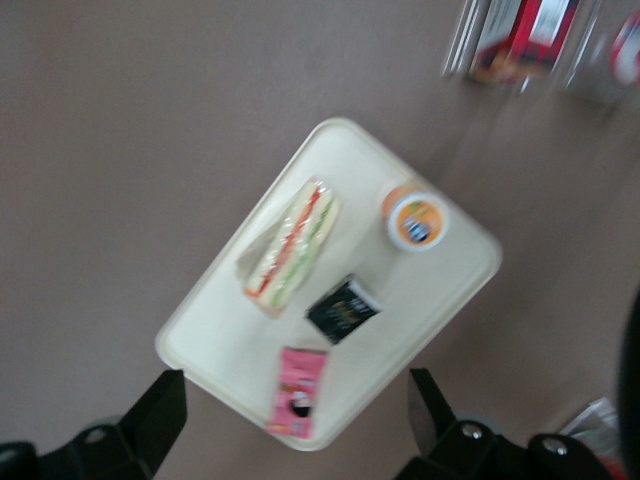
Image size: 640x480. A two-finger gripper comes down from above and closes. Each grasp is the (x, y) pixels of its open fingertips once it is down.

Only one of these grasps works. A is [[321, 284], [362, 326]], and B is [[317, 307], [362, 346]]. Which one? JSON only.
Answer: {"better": "A", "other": "finger_hits_object"}

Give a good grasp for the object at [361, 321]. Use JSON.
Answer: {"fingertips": [[328, 274], [377, 319]]}

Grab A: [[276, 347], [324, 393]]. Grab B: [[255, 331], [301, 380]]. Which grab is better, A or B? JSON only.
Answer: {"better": "A", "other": "finger_hits_object"}

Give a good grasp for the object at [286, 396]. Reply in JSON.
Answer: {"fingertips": [[269, 387], [323, 396]]}

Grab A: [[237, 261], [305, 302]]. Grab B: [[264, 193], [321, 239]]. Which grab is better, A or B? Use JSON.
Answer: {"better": "A", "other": "slips"}

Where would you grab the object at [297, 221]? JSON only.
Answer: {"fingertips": [[242, 248], [317, 291]]}

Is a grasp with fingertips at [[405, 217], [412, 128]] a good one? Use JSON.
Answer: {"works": false, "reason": "finger_hits_object"}

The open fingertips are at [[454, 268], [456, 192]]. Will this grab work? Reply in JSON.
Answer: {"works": false, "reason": "slips"}

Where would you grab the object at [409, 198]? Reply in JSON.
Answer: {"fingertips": [[383, 241], [442, 190]]}

